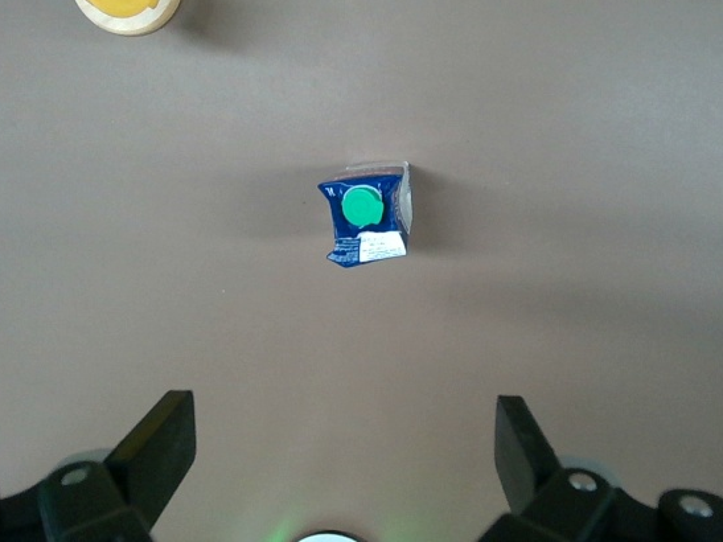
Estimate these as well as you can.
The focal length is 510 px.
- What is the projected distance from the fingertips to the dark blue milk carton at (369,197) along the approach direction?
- 24.8 cm
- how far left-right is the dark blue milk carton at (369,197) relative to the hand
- 0.3 cm to the right
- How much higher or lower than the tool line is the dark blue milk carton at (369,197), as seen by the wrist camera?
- 6.7 cm up
